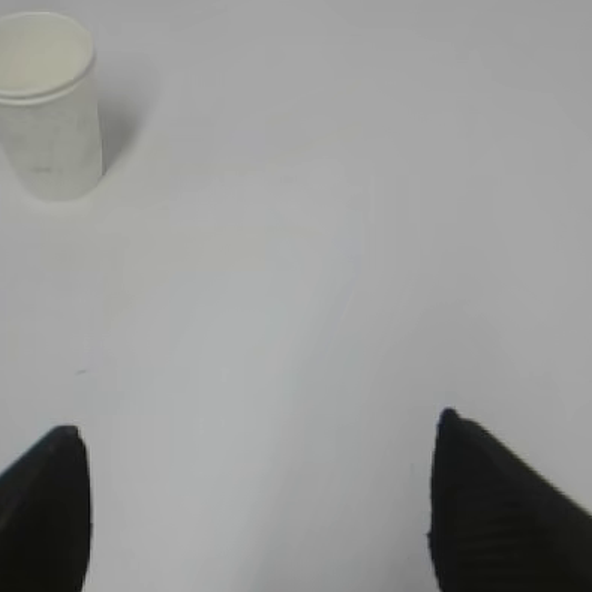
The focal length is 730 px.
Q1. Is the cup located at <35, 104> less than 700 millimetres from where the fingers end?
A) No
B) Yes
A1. B

